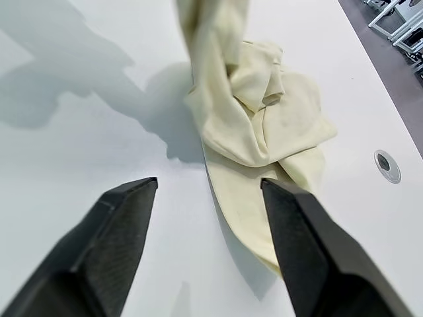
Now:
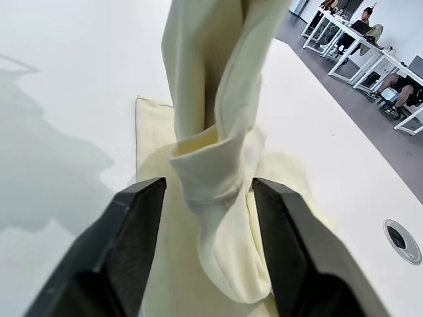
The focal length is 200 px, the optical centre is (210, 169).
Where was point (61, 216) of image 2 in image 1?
[153, 97]
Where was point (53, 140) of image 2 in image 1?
[138, 48]
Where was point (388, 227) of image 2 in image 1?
[378, 154]
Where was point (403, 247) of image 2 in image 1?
[387, 169]
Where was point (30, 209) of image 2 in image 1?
[135, 89]
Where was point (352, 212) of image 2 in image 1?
[351, 138]
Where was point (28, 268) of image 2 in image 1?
[142, 120]
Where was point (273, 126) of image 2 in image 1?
[299, 62]
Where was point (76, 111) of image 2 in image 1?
[148, 29]
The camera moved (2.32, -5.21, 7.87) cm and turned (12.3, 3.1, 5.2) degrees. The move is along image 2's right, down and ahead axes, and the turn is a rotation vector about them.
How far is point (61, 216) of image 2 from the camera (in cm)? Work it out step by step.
Same point in image 1: (153, 97)
Lens distortion: small
Without the rotation = (153, 97) rotated by (-12.3, -3.1, -5.2) degrees = (140, 147)
Parallax in x = 140 - 61 = 79 px
Pixels from centre = 140 - 210 = -70 px
Depth = (focal length * move right - pixels from centre * move ahead) / parallax = (200 * 2.32 - (-70) * 7.87) / 79 = (464 - (-550.9)) / 79 = 1014.9 / 79 = 12.8 cm
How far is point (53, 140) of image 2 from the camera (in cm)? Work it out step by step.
Same point in image 1: (138, 48)
Lens distortion: small
Without the rotation = (138, 48) rotated by (-12.3, -3.1, -5.2) degrees = (125, 105)
Parallax in x = 125 - 53 = 72 px
Pixels from centre = 125 - 210 = -85 px
Depth = (focal length * move right - pixels from centre * move ahead) / parallax = (200 * 2.32 - (-85) * 7.87) / 72 = (464 - (-668.95)) / 72 = 1132.95 / 72 = 15.7 cm
